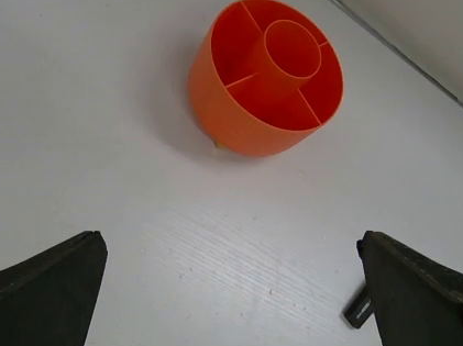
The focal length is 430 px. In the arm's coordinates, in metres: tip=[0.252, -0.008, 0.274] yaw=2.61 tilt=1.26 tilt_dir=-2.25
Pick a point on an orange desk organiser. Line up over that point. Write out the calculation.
Orange desk organiser: pixel (264, 81)
Spot straight below the gripper: (119, 302)
Error right in the picture ≈ 0.098 m
Error up in the picture ≈ 0.192 m
Picture right, in the arm's axes = (cos(yaw), sin(yaw)) = (cos(2.61), sin(2.61)) = (-0.862, 0.507)
Picture up, in the arm's axes = (-sin(yaw), cos(yaw)) = (-0.507, -0.862)
Move = error right × picture right + error up × picture up = 0.098 × (-0.862, 0.507) + 0.192 × (-0.507, -0.862) = (-0.182, -0.116) m
Goal = tip + move = (0.252, -0.008) + (-0.182, -0.116) = (0.070, -0.124) m
Distance to move = √((-0.182)² + (-0.116)²) = 0.216 m
Lined up before moving (within 0.02 m)? 0.216 ≥ 0.02, so no
